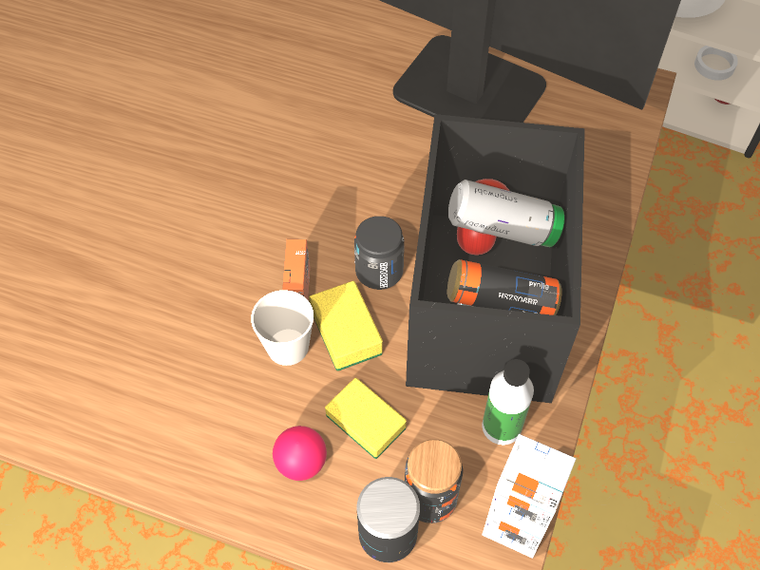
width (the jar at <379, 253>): 0.2 feet.
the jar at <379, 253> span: 0.4 feet.
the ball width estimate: 0.2 feet.
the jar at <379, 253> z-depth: 4.3 feet.
